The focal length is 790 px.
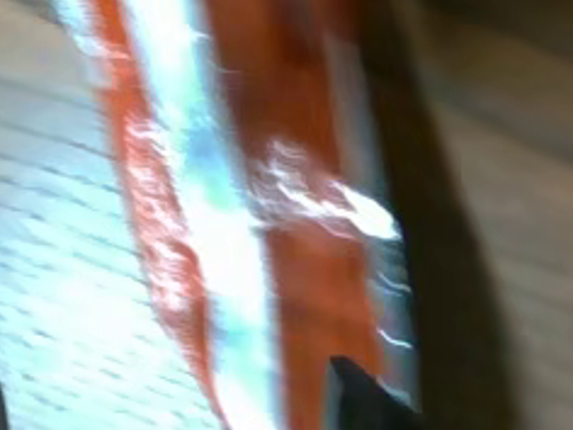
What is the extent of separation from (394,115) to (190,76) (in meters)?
0.04

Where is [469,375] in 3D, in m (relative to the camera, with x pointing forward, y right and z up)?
(0.157, 0.033, -0.029)

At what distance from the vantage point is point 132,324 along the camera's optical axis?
161mm

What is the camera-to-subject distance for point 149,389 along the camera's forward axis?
166 millimetres

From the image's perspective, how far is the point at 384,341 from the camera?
135mm

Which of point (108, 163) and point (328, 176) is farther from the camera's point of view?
point (108, 163)

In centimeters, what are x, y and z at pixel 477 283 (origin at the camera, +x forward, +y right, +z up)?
(15.0, 3.3, -1.2)

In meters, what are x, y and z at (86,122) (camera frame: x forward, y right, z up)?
(0.147, -0.039, 0.018)

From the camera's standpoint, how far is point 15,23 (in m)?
0.14

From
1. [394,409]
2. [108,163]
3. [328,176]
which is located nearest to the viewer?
[394,409]

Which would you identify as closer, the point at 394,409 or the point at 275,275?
the point at 394,409

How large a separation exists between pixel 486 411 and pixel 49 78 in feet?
0.34

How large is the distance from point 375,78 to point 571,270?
0.156ft

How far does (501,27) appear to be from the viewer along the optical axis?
13.4cm

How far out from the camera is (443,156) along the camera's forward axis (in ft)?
0.47

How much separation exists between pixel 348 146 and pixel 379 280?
2.2 centimetres

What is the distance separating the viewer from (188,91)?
124mm

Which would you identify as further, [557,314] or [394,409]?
[557,314]

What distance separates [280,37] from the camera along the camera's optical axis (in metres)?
0.12

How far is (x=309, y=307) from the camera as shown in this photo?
0.438 feet

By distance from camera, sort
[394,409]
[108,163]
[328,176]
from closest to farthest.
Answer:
[394,409], [328,176], [108,163]

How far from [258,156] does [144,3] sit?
0.03 metres

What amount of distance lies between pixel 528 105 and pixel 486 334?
0.04 metres
